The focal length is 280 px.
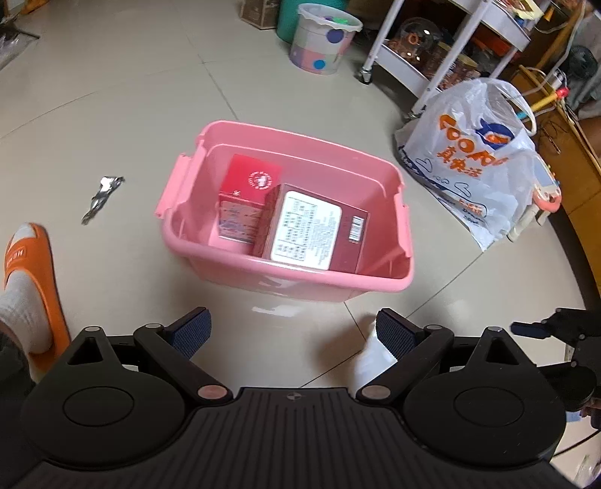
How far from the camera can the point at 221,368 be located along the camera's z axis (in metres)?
0.344

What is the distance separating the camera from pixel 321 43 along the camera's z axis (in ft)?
1.980

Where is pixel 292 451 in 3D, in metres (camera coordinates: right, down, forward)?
(0.000, 0.039, 0.043)

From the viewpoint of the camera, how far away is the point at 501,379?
0.054m

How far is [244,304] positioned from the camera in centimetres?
38.9

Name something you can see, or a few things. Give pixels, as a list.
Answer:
- pink plastic bin (286, 280)

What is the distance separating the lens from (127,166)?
17.20 inches

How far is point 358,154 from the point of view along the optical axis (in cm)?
35.2

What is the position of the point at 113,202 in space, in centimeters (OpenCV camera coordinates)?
(-30.8, -7.3, 40.3)

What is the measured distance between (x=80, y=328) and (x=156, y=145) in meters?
0.357

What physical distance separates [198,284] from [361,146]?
454mm

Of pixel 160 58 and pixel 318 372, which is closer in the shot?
pixel 318 372

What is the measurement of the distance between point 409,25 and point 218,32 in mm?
614

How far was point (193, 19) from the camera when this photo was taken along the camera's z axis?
75.6 cm

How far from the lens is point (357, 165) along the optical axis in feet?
1.206

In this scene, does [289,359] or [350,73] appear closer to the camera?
[289,359]

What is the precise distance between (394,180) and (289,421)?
0.360 m

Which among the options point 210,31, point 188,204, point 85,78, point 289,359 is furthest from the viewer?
point 210,31
